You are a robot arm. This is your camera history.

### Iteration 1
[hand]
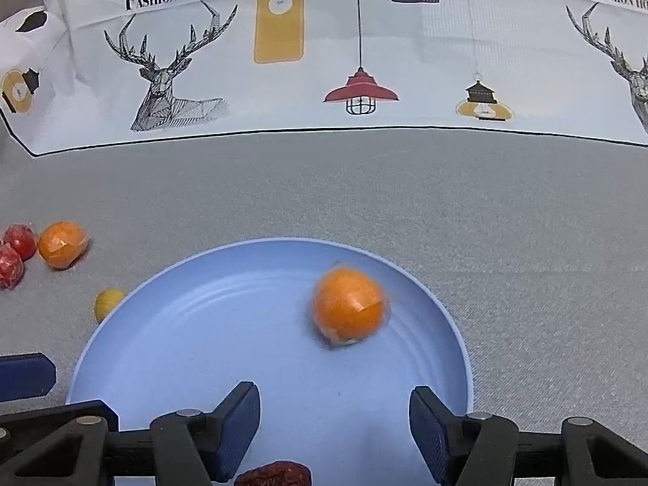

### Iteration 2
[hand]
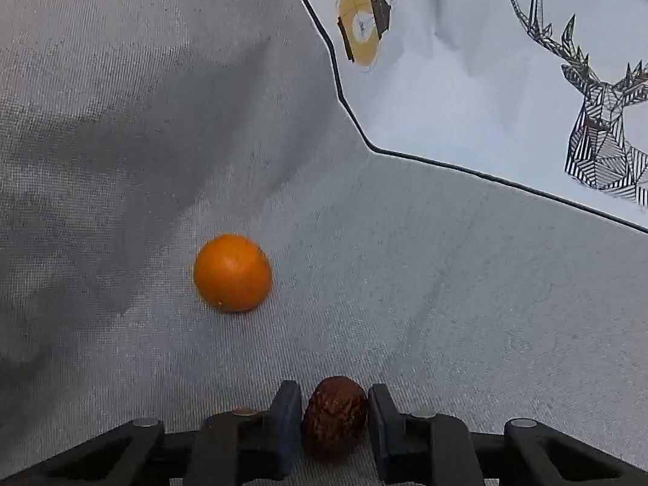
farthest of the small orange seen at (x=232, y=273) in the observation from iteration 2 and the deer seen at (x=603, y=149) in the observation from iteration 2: The deer.
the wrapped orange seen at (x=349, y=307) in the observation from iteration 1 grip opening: 0.040 metres.
